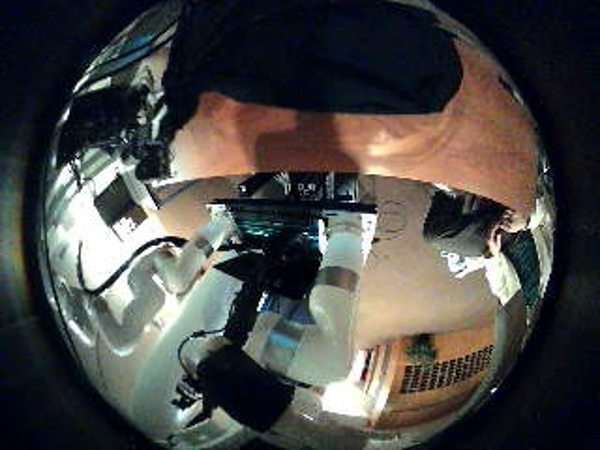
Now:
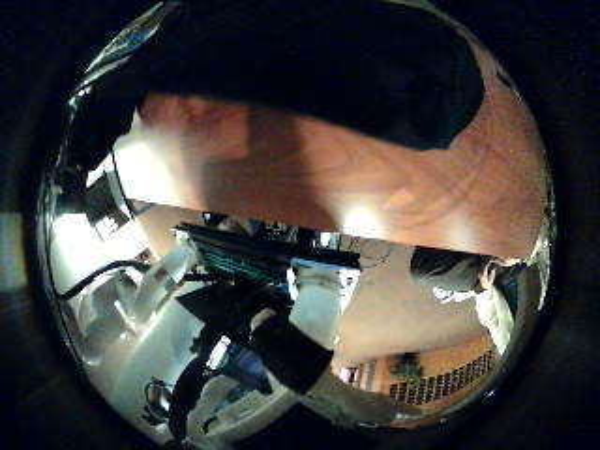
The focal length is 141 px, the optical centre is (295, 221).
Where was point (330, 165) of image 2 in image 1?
[352, 127]
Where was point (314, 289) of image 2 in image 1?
[341, 235]
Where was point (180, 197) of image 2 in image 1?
[229, 165]
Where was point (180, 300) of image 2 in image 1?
[218, 267]
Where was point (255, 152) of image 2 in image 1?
[302, 122]
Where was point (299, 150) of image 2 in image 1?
[332, 119]
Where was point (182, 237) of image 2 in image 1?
[219, 209]
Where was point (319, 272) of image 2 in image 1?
[345, 219]
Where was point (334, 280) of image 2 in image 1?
[357, 225]
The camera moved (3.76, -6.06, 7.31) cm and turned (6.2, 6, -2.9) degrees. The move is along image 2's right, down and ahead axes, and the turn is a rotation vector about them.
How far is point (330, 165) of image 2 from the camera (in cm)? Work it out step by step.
Match in image 1: (352, 127)
Lens distortion: too large to triangulate
Depth by eye ≈ 11.5 cm
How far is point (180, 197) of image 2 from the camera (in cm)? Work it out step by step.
Match in image 1: (229, 165)
Lens distortion: too large to triangulate
Depth by eye ≈ 21.6 cm
